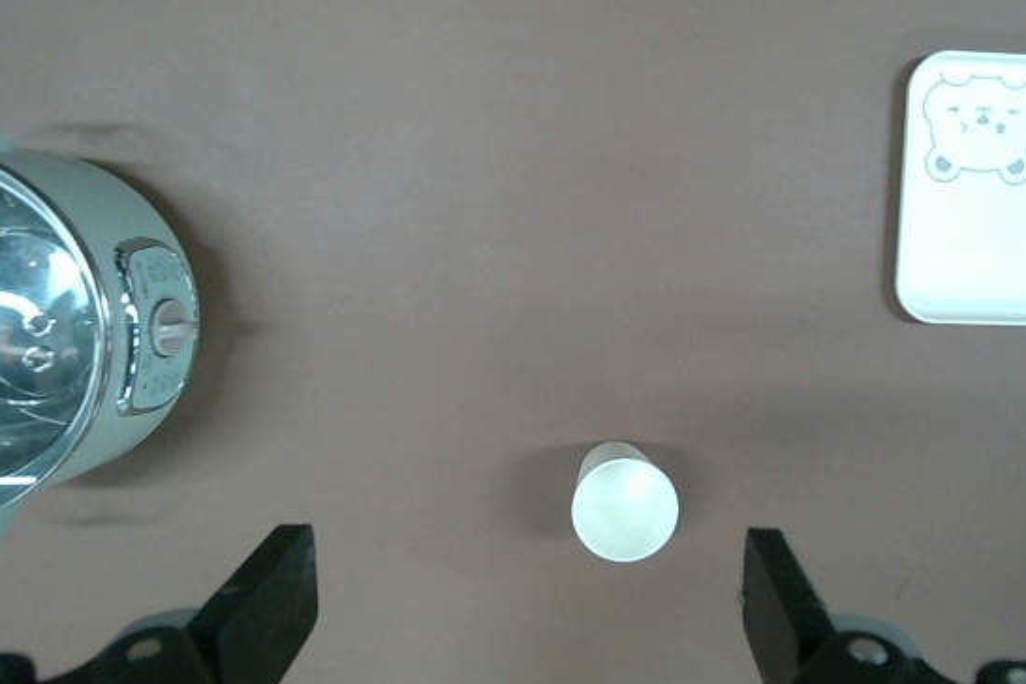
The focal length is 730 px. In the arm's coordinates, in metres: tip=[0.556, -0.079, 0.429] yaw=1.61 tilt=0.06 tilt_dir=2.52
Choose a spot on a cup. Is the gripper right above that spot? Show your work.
Cup: pixel (626, 500)
Going straight down, the gripper lands at: (543, 349)
Error right in the image ≈ 0.057 m
Error up in the image ≈ -0.099 m
Image right, in the arm's axes = (cos(yaw), sin(yaw)) = (cos(1.61), sin(1.61)) = (-0.039, 0.999)
Image up, in the arm's axes = (-sin(yaw), cos(yaw)) = (-0.999, -0.039)
Move = error right · image right + error up · image up = 0.057 · (-0.039, 0.999) + (-0.099) · (-0.999, -0.039) = (0.097, 0.061) m
Target = tip + move = (0.556, -0.079) + (0.097, 0.061) = (0.653, -0.018) m
Length of the move = √(0.097² + 0.061²) = 0.115 m
Lined up (within 0.02 m)? 0.115 ≥ 0.02, so no
